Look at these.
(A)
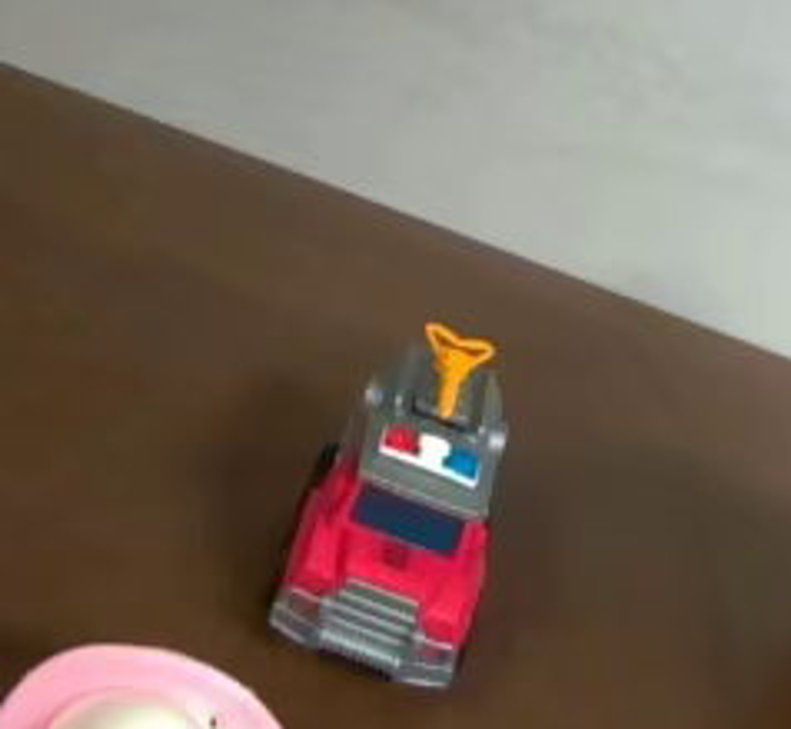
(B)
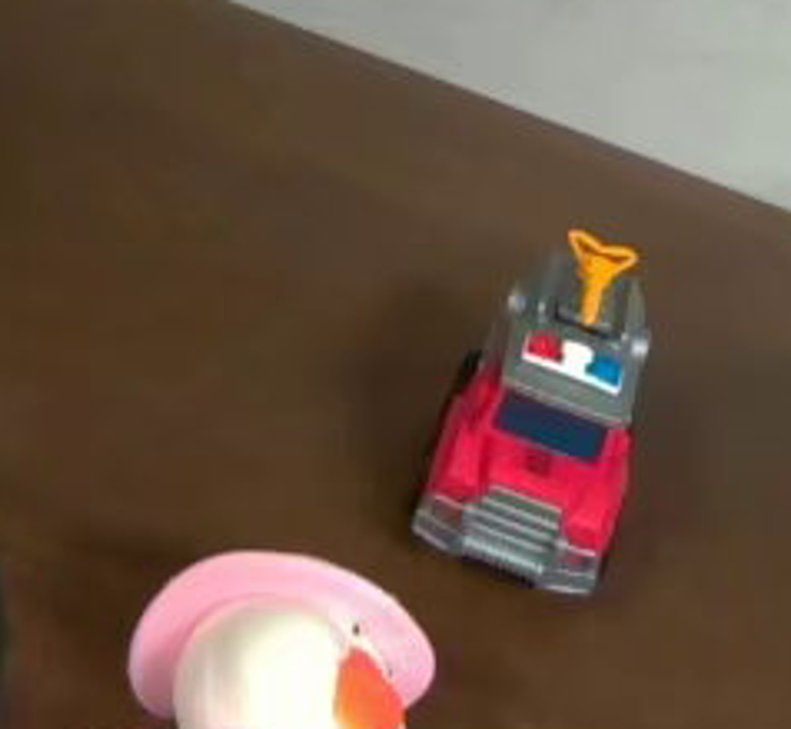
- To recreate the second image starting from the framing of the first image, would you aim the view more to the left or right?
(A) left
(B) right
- A
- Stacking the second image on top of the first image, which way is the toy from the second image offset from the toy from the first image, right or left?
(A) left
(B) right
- B
